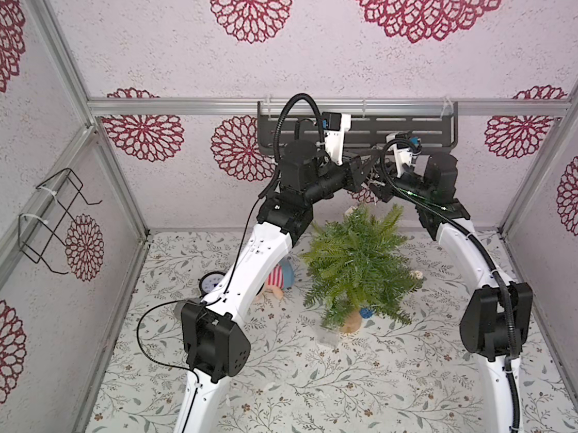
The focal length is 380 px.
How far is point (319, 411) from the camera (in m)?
0.873
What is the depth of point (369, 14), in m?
0.808
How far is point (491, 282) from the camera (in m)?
0.646
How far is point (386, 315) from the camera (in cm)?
84.6
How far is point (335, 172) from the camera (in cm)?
71.5
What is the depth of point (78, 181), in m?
0.871
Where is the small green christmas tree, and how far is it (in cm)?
(357, 264), 76.4 cm
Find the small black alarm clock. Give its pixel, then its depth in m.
(210, 280), 1.075 m
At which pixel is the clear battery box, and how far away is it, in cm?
(322, 336), 96.2 cm
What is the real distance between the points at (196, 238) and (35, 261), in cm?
52.6
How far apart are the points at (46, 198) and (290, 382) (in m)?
0.658
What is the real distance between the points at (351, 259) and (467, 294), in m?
0.487
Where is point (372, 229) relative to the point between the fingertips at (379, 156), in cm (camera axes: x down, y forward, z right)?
14.5, 2.8, -0.8
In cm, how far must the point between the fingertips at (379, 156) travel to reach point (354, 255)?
20.6
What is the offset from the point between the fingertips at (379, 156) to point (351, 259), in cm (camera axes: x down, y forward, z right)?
20.8, -0.2, -5.5
